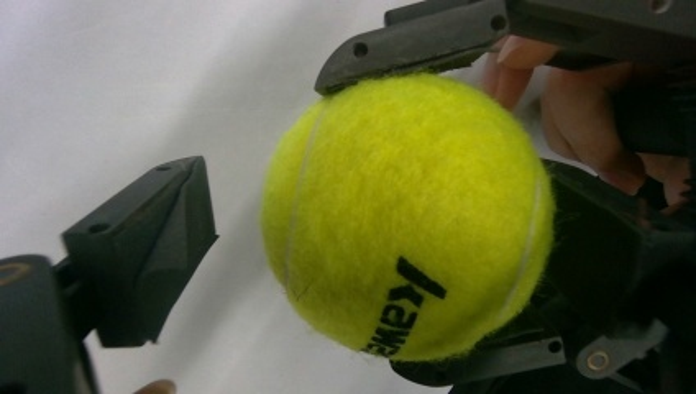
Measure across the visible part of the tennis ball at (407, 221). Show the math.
Real span ≈ 5.9 cm
Endpoints: (407, 77), (407, 360)
Apparent span = 360 - 77 = 283 px
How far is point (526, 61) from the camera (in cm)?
9.5
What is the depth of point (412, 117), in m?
0.064
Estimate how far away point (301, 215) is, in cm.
7.0
